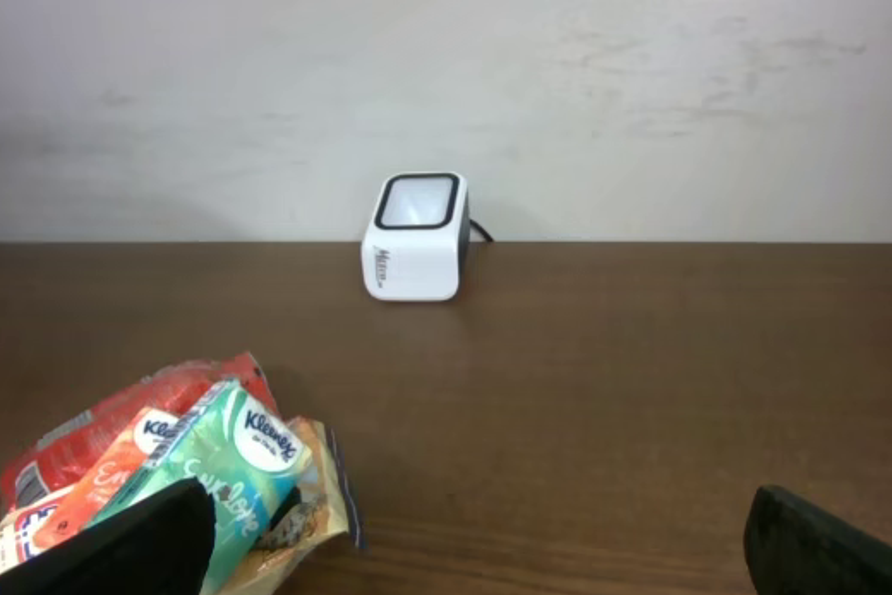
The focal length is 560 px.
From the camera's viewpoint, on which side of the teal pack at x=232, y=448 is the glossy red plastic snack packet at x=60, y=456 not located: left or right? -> right
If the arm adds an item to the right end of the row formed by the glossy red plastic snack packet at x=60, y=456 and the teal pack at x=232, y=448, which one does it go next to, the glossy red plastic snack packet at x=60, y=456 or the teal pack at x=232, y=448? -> the teal pack
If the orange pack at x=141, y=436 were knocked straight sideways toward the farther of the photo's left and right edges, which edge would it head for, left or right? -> right
